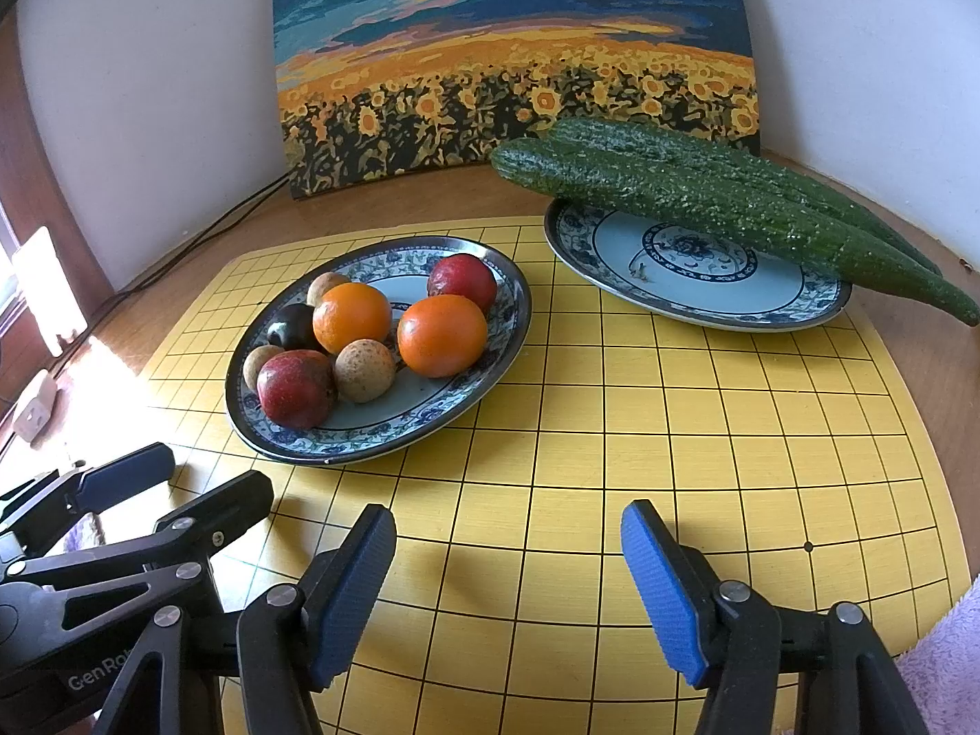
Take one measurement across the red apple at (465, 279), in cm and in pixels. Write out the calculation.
True size ≈ 2.8 cm
Endpoints: (432, 269), (496, 290)
Size in pixels = sqrt((496 - 432)^2 + (290 - 269)^2) = 67 px
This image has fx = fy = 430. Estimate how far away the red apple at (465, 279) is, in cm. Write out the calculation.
Distance from the camera = focal length * true size / size in pixels = 430 * 2.8 / 67 = 18.0 cm
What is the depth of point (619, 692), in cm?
9.2
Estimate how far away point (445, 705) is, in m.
0.09
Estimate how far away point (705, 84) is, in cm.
28.9
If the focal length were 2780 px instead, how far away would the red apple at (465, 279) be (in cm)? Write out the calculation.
Distance from the camera = focal length * true size / size in pixels = 2780 * 2.8 / 67 = 116.2 cm
